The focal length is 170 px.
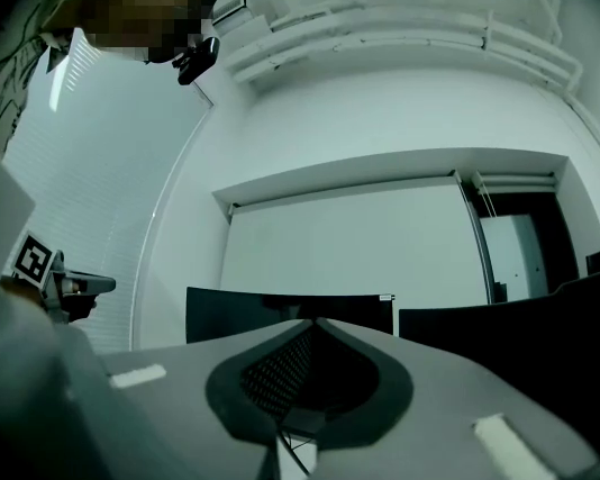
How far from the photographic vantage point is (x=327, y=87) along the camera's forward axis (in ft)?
3.206

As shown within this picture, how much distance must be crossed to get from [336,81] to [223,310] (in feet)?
5.107

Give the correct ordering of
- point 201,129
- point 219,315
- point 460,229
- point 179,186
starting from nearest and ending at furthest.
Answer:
1. point 219,315
2. point 460,229
3. point 179,186
4. point 201,129

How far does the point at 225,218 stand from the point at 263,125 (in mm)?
687

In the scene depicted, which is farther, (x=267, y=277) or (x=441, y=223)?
(x=267, y=277)

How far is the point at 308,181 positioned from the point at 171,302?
87.6 centimetres

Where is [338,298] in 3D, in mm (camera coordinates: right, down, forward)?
(77, 119, 328)

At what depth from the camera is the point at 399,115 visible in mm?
654

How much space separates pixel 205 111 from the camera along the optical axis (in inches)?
35.03

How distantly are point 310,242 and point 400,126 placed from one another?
700 millimetres

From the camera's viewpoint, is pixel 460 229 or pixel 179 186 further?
pixel 179 186

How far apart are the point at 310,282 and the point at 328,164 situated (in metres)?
0.522

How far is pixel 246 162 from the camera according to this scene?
93.0 cm

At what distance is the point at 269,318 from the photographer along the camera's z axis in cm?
37.7

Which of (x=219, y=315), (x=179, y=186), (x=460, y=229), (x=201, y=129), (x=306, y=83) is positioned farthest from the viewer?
(x=306, y=83)

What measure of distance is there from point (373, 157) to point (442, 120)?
0.441m

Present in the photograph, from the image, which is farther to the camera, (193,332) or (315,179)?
(315,179)

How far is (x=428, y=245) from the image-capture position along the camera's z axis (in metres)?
0.566

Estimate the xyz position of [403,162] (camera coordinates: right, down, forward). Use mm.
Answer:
(451, -344, 628)

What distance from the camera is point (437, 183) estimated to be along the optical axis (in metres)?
0.621

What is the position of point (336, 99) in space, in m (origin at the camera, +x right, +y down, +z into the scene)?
(0.212, -0.887, 0.873)

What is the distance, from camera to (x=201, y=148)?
0.873 metres

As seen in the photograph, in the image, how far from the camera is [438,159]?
0.565 metres
